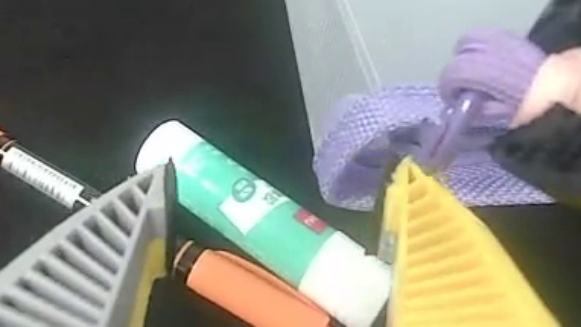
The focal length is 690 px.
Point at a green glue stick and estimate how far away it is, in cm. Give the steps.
Pixel: (347, 282)
Opposite edges: (246, 250), (285, 196)
Apparent size = √((285 − 246)² + (250 − 196)²) = 67 px
Actual size ≈ 2.0 cm
Distance = focal length × actual size / apparent size = 690 × 2.0 / 67 = 20.6 cm
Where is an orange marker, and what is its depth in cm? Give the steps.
Pixel: (222, 277)
Opposite edges: (240, 319), (268, 272)
Apparent size = √((268 − 240)² + (319 − 272)²) = 55 px
Actual size ≈ 1.5 cm
Distance = focal length × actual size / apparent size = 690 × 1.5 / 55 = 18.8 cm
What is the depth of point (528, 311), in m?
0.089
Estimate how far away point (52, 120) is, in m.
0.243
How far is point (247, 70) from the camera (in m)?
0.256
